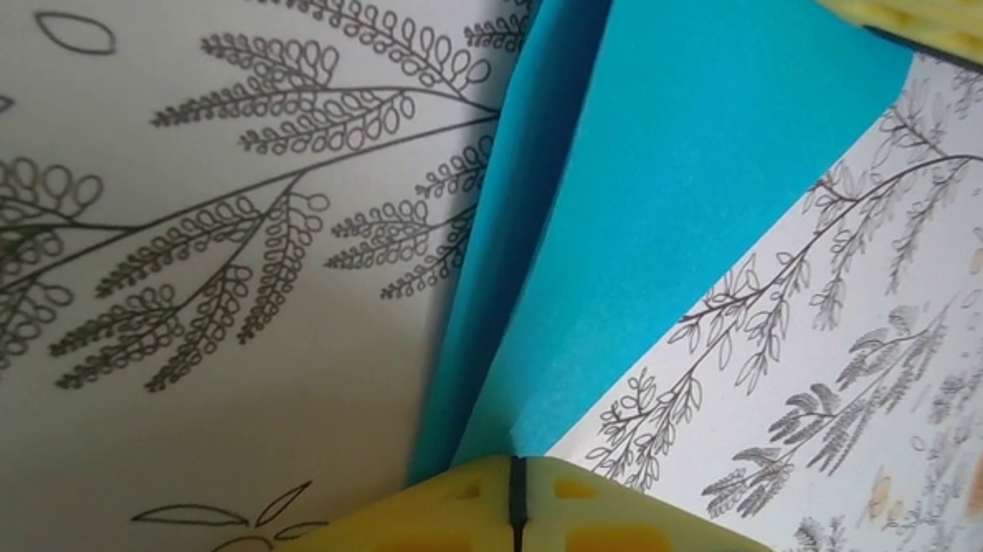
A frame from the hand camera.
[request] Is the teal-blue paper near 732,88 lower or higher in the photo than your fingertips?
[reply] The teal-blue paper near 732,88 is higher in the photo.
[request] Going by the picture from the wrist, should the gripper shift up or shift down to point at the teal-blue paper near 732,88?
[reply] Direction: up.
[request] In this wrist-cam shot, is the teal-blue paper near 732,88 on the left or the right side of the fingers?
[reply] Right, no doubt.
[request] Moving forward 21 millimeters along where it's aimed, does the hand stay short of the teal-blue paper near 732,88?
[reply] yes
